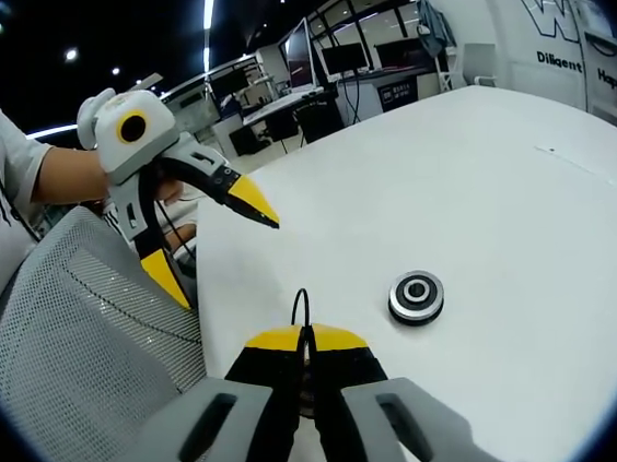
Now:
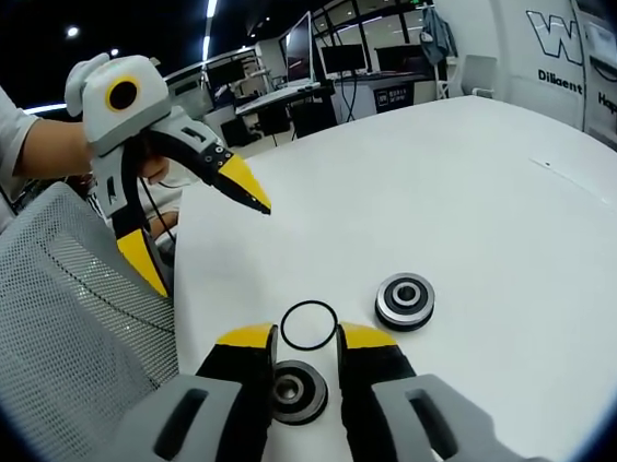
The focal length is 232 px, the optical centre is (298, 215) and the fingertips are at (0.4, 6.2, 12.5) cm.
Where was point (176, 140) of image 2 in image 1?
[187, 165]
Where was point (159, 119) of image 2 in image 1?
[169, 146]
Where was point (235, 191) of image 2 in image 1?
[245, 209]
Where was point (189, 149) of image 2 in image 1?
[200, 172]
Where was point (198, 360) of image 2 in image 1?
[223, 365]
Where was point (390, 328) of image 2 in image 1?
[402, 323]
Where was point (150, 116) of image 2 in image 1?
[160, 144]
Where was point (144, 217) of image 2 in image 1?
[162, 234]
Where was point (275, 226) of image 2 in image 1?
[287, 233]
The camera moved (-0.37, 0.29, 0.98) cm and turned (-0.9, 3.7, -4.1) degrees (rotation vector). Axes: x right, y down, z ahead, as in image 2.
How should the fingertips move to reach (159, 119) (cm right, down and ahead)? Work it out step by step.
Same point in image 1: (169, 146)
Lens distortion: noticeable, but triangulation still works here
Corrected for the turn = (169, 146) rotated by (0.9, -3.7, 4.1) degrees = (154, 129)
Parallax in y = 129 − 119 = 10 px
Pixels from centre = 129 − 215 = -86 px
Depth = (focal length × move down − pixels from centre × move ahead) ÷ parallax = (232 × 0.29 − (-86) × 0.98) ÷ 10 = (67.28 − (-84.28)) ÷ 10 = 151.56 ÷ 10 = 15.2 cm
Right of the camera ≈ -11.4 cm
Down from the camera ≈ -7.9 cm
From the fingertips = (right, down, depth) − fingertips = (-11.4, -7.9, 15.2) − (0.4, 6.2, 12.5) = (-11.8, -14.1, 2.7) cm
Between the fingers? no
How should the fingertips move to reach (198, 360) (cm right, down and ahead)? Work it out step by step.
Same point in image 1: (223, 365)
Lens distortion: too large to triangulate
Estimated depth ≈ 14.7 cm
Right of the camera ≈ -8.1 cm
Down from the camera ≈ 11.7 cm
From the fingertips = (right, down, depth) − fingertips = (-8.1, 11.7, 14.7) − (0.4, 6.2, 12.5) = (-8.5, 5.5, 2.2) cm
Between the fingers? no
